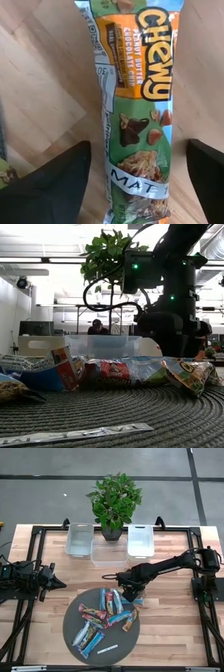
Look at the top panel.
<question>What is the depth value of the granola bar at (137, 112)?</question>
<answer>7.0 centimeters</answer>
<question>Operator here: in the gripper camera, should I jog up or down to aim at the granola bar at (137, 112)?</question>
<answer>Up</answer>
